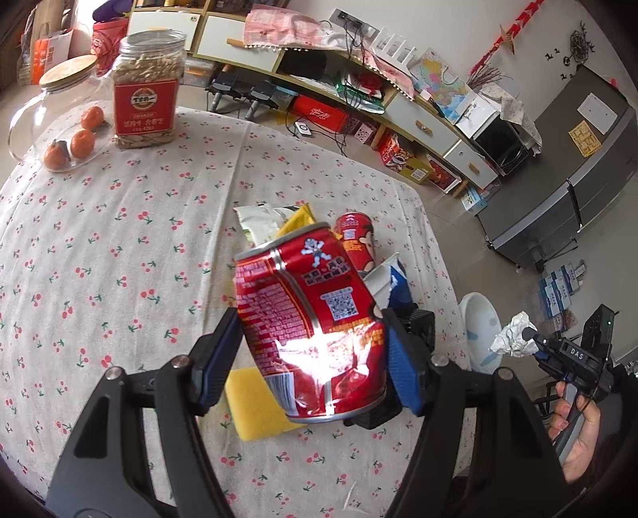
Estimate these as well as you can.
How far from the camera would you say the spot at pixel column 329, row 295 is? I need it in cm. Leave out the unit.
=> 9.4
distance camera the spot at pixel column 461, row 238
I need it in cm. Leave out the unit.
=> 124.9
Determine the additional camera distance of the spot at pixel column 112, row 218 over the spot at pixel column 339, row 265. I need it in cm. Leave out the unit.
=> 10.0
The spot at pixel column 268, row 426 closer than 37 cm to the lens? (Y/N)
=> Y
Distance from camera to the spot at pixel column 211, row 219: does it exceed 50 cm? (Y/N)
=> N
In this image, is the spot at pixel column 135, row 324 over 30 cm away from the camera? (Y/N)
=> N
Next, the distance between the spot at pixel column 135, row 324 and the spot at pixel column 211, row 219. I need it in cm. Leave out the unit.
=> 13.6
